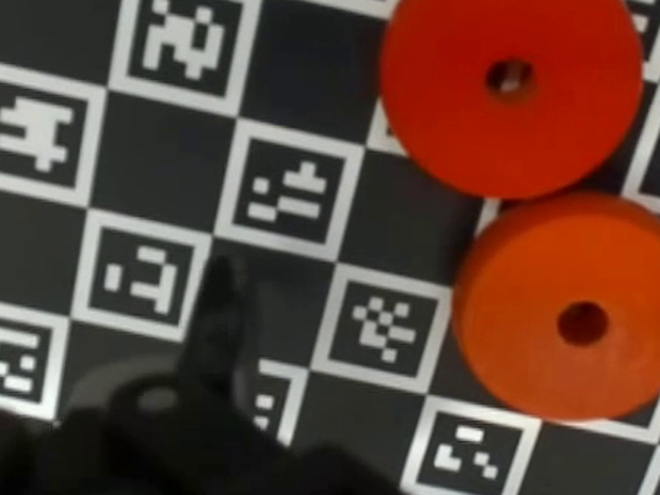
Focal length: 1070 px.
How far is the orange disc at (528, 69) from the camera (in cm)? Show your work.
True size ~ 3.6 cm
Endpoints: (380, 69), (640, 69)
Apparent size = 640 - 380 = 260 px
Distance from the camera = focal length * true size / apparent size = 1070 * 3.6 / 260 = 14.8 cm
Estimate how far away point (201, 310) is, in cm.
13.7
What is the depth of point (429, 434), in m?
0.179
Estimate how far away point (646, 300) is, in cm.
15.9
